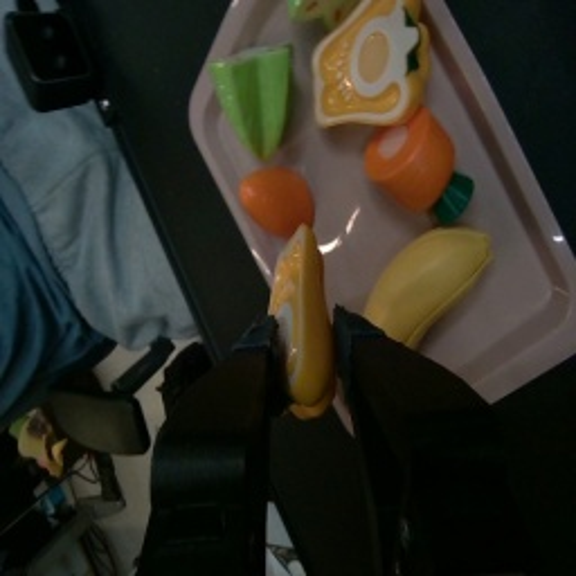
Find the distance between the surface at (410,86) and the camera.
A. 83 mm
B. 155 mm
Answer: B
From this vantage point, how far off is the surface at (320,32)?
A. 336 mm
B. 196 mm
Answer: B
